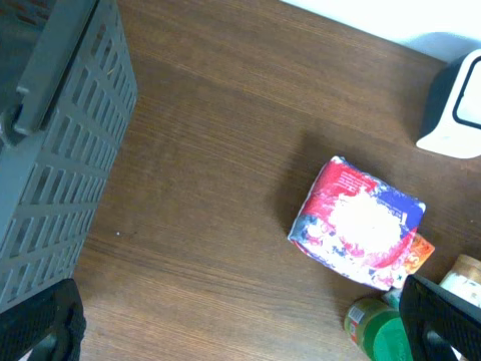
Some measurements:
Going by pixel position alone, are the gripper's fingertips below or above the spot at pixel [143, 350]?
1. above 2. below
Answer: 1.
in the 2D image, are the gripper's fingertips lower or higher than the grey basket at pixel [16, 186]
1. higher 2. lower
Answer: 2.
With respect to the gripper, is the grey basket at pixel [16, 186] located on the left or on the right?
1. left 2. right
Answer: 1.
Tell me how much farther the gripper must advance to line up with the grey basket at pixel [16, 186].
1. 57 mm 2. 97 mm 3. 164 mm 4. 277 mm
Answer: 2.
